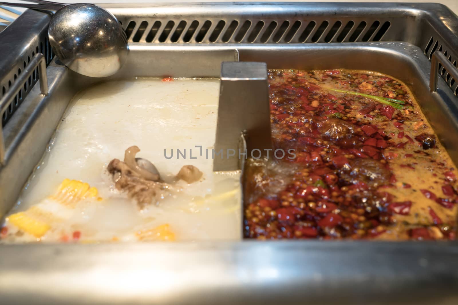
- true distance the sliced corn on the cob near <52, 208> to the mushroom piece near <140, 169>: 8 cm
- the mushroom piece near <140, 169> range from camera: 48 cm
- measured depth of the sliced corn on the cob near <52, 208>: 46 cm
